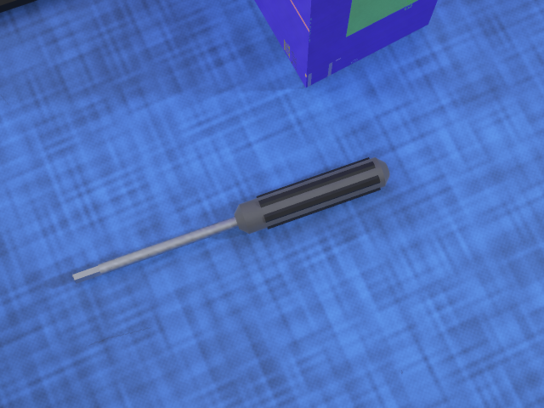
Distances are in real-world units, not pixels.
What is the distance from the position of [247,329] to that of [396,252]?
6.3 centimetres

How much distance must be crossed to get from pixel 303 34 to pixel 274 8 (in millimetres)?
29

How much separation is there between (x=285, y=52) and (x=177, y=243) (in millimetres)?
88

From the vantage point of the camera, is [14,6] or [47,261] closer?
[47,261]

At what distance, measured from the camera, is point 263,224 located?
0.30 metres

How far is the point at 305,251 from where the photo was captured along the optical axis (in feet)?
1.00

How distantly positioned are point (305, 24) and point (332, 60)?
1.55 inches

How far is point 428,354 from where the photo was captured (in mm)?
294

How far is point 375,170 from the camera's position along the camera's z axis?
29.8 cm

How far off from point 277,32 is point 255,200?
6.8cm

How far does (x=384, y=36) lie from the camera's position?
30.9 cm

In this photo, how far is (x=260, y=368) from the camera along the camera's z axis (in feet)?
0.96

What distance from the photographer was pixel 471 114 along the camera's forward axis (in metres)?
0.32

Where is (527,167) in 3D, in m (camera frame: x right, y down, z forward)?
(0.098, -0.014, 0.309)

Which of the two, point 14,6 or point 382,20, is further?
point 14,6

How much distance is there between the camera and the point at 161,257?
0.997 feet

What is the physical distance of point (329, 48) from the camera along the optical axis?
0.955ft

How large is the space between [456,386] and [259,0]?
0.539ft

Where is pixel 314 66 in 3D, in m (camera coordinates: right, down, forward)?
(0.016, -0.051, 0.301)

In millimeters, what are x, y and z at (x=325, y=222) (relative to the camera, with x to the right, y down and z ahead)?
(20, 7, 306)
